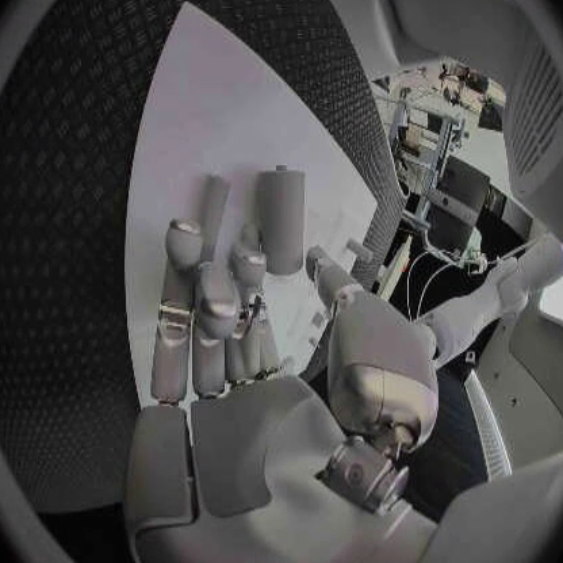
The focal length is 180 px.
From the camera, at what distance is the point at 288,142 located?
5.02 inches

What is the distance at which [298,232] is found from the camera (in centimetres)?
13.1

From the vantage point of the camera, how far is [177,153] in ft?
0.27

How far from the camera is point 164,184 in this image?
84 mm

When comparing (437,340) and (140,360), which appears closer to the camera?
(140,360)

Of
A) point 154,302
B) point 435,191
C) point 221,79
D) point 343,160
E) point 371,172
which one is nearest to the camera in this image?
point 221,79

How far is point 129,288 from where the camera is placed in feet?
0.30

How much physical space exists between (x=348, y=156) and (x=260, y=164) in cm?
13.6

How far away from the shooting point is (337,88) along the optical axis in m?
0.13

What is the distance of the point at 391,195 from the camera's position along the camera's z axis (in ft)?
1.28

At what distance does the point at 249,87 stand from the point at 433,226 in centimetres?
132.8

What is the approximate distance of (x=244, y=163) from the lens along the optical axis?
112 mm

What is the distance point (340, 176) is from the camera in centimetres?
19.4

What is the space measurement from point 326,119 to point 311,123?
26 mm

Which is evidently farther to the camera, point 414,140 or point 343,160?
point 414,140

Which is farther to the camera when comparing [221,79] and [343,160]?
[343,160]

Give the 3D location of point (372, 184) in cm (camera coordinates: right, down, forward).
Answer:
(16.4, -13.7, 28.1)

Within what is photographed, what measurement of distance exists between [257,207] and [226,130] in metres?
0.05

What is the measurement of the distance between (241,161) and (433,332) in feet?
1.47

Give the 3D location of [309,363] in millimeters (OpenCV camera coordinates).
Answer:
(78, 186, 490)

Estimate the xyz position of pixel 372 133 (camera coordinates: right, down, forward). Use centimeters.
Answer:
(13.5, -17.4, 21.1)

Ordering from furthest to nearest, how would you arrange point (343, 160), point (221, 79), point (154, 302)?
1. point (343, 160)
2. point (154, 302)
3. point (221, 79)

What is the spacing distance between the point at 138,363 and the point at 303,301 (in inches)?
8.41
